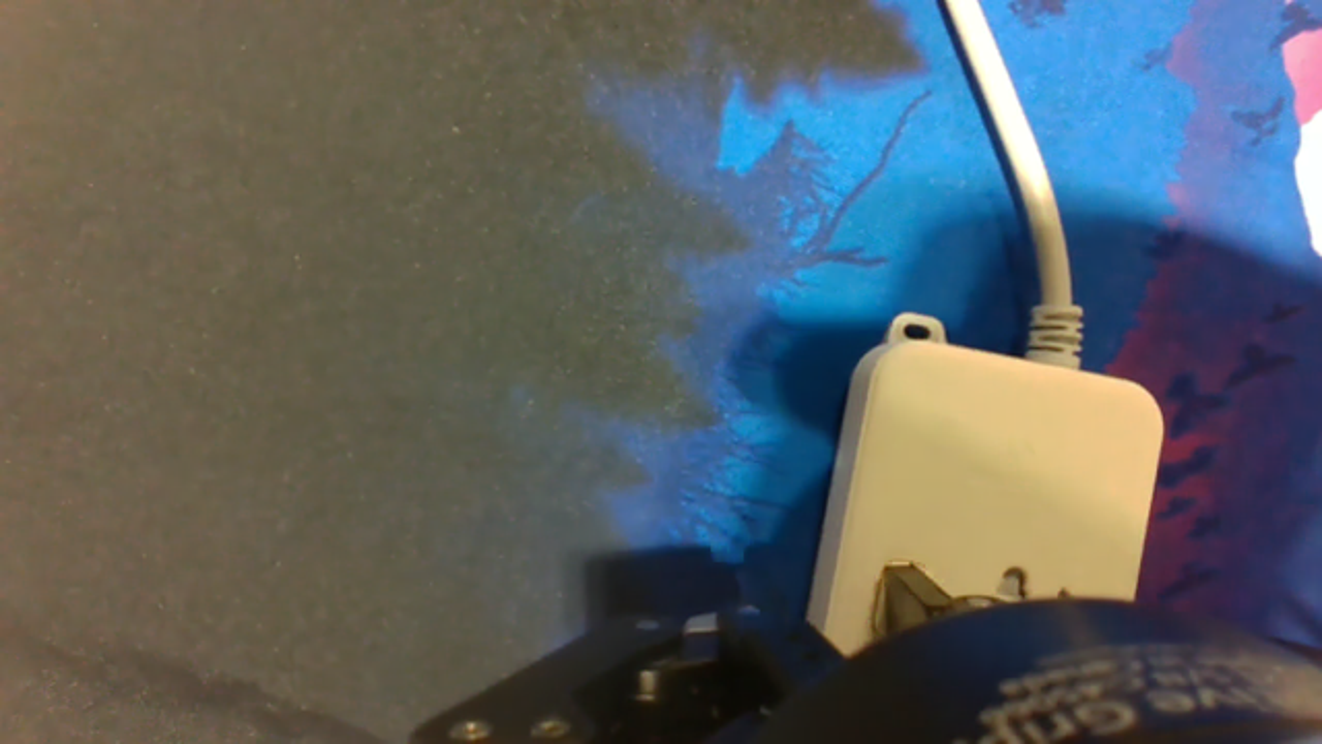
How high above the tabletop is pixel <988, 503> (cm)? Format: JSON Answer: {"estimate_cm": 2.9}
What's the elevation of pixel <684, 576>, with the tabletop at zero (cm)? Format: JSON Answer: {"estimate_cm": 0.0}
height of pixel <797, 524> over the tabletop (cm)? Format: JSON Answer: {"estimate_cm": 0.0}
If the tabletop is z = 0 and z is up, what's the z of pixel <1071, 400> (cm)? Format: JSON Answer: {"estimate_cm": 2.9}
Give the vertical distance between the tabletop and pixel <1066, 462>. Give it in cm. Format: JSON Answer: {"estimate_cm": 2.9}
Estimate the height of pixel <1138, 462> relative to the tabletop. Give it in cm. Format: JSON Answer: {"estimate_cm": 2.9}
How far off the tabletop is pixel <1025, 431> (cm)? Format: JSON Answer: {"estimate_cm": 2.9}
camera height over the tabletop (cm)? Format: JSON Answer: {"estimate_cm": 23.9}
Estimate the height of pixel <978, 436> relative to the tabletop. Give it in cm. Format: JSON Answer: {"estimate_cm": 2.9}
